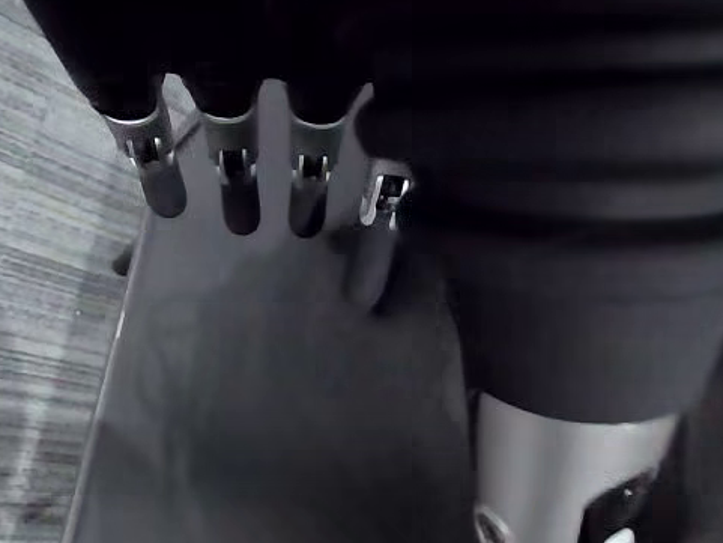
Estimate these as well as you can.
Input: is the surface at x=409, y=405 behind the surface at x=606, y=439 depth-wise
A) Yes
B) No
Output: A) Yes
Input: closer to camera: the surface at x=510, y=397 or the surface at x=54, y=166?
A) the surface at x=510, y=397
B) the surface at x=54, y=166
Output: A) the surface at x=510, y=397
Input: Can you tell how far the surface at x=714, y=537 is from the camera?
A) 10.4 cm
B) 22.4 cm
C) 4.8 cm
Output: A) 10.4 cm
